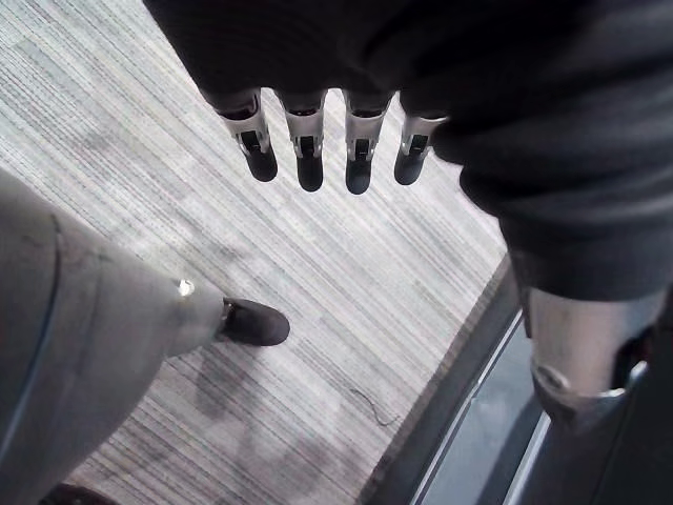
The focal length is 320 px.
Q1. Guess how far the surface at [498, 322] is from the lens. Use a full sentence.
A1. Relative to the camera, the surface at [498, 322] sits at a depth of 600mm.

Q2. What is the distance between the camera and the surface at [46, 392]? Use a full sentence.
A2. The image puts the surface at [46, 392] at a depth of 150mm.

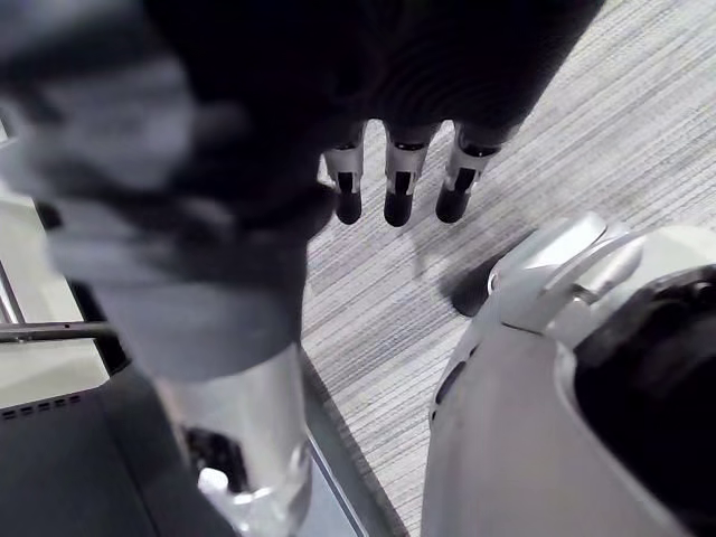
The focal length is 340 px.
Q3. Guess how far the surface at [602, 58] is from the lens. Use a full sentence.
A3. Relative to the camera, the surface at [602, 58] sits at a depth of 513mm.

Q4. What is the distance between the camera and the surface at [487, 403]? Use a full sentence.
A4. The image puts the surface at [487, 403] at a depth of 136mm.

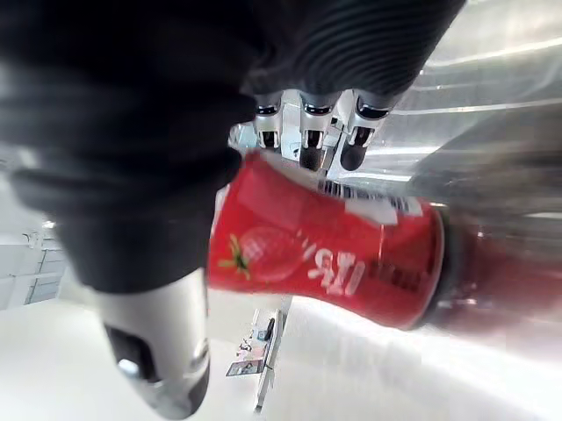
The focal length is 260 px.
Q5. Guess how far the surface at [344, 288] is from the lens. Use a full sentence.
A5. Relative to the camera, the surface at [344, 288] sits at a depth of 108mm.

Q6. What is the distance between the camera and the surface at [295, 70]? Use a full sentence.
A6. The image puts the surface at [295, 70] at a depth of 78mm.

